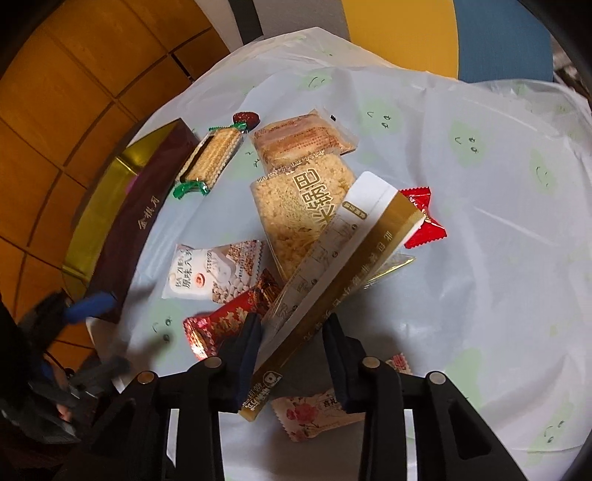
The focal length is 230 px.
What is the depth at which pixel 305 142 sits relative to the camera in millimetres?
175

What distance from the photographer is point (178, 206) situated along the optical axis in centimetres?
23.6

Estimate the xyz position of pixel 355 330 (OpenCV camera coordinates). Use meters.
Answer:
(0.039, 0.044, 0.130)

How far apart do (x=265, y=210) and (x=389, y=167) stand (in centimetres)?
10.6

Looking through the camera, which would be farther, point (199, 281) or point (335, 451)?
point (199, 281)

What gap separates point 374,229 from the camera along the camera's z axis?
9.6cm

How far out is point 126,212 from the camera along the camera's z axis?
200 mm

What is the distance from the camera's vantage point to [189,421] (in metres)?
0.048

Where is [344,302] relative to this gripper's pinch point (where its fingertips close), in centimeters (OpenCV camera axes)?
(3.3, -0.8, 0.9)

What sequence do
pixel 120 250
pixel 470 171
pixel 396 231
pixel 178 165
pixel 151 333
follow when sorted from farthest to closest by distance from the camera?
pixel 178 165 → pixel 120 250 → pixel 151 333 → pixel 470 171 → pixel 396 231

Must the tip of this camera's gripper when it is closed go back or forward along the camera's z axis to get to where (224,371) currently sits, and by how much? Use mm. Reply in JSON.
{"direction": "back", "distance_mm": 55}

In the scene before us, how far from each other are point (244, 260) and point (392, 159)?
145mm

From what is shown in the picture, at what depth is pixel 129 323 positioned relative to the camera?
19.8 centimetres

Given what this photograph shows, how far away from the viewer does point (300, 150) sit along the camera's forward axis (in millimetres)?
174

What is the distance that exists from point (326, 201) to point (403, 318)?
9.0 cm

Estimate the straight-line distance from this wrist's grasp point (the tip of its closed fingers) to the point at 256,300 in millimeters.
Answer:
25

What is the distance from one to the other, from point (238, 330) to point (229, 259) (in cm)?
5.3

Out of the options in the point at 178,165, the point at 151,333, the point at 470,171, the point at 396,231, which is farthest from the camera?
the point at 178,165

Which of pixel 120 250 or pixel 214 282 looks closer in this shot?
pixel 214 282

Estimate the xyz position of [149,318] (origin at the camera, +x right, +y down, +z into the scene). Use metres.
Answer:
(-0.140, 0.060, 0.187)

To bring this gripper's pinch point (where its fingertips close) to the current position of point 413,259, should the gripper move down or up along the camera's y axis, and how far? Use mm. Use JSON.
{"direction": "up", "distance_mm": 35}

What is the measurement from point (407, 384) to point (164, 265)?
0.226m

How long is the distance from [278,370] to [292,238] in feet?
0.263

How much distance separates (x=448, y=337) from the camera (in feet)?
0.351

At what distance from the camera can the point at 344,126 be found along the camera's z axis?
192 mm

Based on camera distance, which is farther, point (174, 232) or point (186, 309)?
point (174, 232)

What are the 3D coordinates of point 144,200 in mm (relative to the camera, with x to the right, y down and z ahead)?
(-170, -67, 218)
